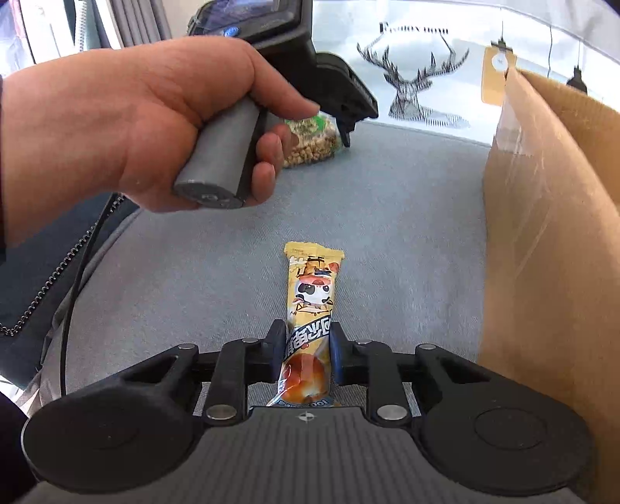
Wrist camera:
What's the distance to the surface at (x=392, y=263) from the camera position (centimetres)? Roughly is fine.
20 centimetres, roughly.
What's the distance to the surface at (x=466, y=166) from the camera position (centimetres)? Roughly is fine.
27 centimetres, roughly.
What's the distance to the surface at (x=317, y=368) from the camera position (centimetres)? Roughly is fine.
12 centimetres, roughly.
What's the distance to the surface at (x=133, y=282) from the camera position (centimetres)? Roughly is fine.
22 centimetres, roughly.
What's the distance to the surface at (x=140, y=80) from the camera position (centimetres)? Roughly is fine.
8 centimetres, roughly.
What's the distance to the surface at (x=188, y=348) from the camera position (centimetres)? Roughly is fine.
9 centimetres, roughly.
